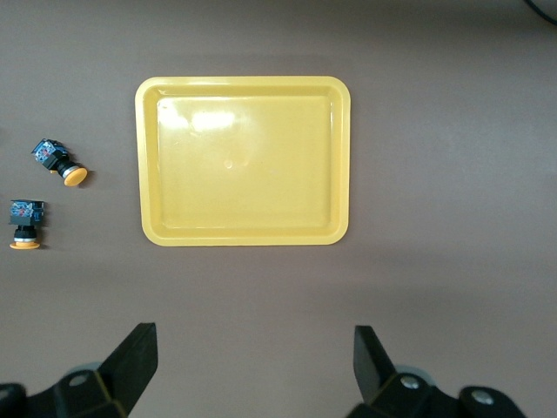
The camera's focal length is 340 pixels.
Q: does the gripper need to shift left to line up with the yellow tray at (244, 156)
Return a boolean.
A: True
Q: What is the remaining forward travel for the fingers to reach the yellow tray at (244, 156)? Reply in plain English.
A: Measured along the approach axis, the fingertips are short of the yellow tray at (244, 156) by 40.9 centimeters.
